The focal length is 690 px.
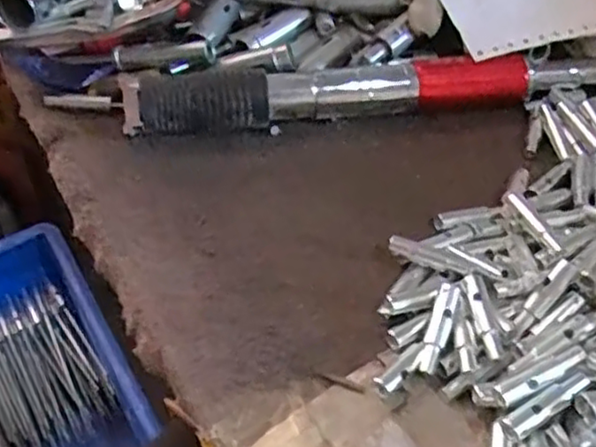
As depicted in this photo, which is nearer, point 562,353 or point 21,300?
point 562,353

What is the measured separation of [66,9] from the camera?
525mm

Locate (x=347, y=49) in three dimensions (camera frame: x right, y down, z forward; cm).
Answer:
(3.9, -14.0, 55.0)

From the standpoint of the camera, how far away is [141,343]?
15.63 inches

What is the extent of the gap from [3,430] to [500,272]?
47.3cm

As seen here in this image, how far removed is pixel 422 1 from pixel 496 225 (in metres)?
0.20

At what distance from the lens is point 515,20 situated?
546mm

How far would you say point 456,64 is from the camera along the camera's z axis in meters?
0.52

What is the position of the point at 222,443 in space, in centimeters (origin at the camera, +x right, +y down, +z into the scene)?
(-3.9, 11.2, 35.5)

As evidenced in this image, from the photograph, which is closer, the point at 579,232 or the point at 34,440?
the point at 579,232

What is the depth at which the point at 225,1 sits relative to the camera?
57.4cm

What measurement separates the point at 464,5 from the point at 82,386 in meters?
0.48

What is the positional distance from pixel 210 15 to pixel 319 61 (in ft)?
0.34

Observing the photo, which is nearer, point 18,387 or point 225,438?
point 225,438

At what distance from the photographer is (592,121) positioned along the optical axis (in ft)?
1.66

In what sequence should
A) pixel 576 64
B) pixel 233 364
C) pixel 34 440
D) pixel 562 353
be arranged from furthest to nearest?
pixel 34 440
pixel 576 64
pixel 233 364
pixel 562 353

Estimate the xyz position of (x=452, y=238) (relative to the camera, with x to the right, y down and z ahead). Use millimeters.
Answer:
(96, 9, 431)

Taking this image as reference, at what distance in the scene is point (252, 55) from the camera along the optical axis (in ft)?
1.76

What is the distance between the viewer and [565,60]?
0.53 m

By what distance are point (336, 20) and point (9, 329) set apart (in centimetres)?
41.2

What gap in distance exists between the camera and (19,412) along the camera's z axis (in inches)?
25.03

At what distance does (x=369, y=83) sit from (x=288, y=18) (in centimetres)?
9.8

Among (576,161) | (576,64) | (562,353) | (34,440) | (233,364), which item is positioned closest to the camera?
(562,353)
